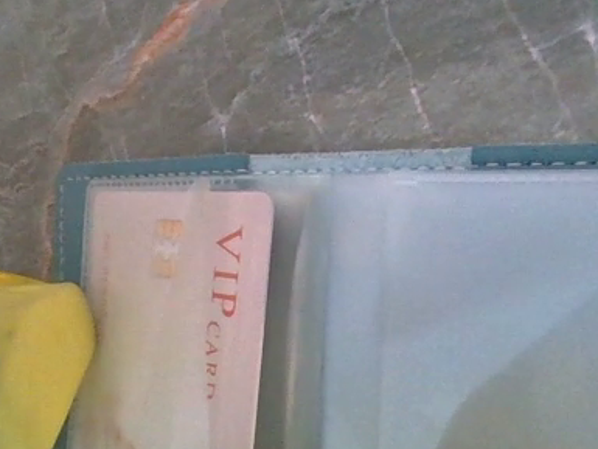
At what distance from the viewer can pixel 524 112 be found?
91 mm

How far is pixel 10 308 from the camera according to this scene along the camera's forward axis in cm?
10.9

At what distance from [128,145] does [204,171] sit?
1.05 inches

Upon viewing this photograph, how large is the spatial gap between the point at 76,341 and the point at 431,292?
7.5 cm

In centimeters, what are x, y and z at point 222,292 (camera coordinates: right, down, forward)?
(-1.4, 1.3, 11.3)

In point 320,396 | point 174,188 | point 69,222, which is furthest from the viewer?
point 69,222

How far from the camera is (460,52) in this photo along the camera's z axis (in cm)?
9.7

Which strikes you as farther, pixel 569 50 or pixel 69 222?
pixel 69 222

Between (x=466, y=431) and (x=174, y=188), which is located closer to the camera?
(x=466, y=431)

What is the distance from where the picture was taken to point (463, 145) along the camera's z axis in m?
0.096

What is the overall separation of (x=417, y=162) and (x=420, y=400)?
0.038 m

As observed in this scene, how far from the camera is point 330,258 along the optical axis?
0.104 m

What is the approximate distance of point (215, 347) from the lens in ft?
0.370

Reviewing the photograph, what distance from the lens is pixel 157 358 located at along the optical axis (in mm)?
123

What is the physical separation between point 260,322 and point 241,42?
55 mm

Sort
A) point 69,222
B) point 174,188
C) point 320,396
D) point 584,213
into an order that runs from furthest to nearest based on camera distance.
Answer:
point 69,222
point 174,188
point 320,396
point 584,213

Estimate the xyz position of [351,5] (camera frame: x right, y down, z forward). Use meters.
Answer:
(0.009, -0.038, 0.108)

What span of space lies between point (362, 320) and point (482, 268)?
2.2cm

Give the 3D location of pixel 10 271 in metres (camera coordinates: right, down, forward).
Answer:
(-0.076, 0.012, 0.161)

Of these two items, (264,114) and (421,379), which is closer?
(421,379)

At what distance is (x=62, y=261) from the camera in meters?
0.147

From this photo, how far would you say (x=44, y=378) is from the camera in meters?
0.113

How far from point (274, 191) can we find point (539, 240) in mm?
47
